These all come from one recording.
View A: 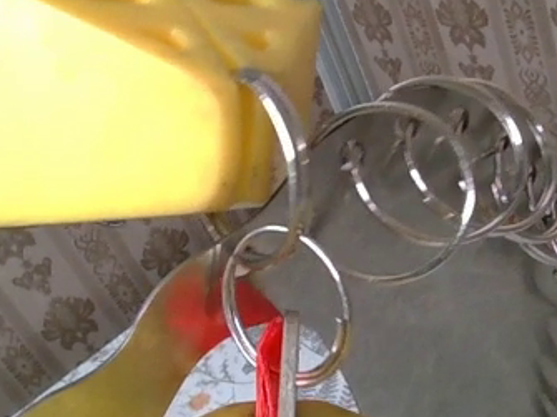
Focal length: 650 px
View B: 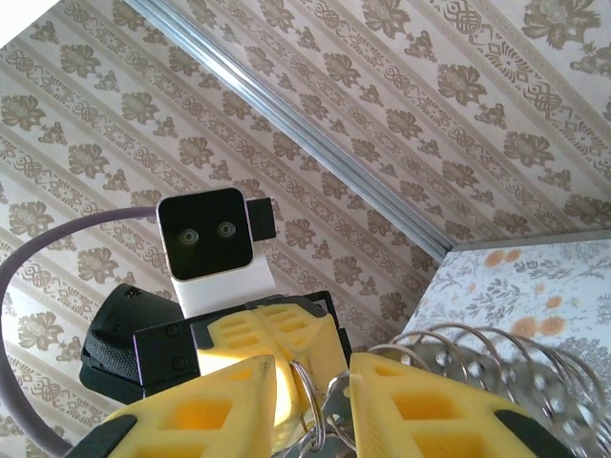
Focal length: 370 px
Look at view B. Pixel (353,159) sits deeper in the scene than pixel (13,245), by 17.7 cm.
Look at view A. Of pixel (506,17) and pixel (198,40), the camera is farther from pixel (506,17).
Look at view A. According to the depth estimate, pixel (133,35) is 7.3 cm from the camera.
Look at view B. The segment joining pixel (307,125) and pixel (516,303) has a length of 52.0 cm.
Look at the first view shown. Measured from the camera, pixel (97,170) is 7.7 cm away.
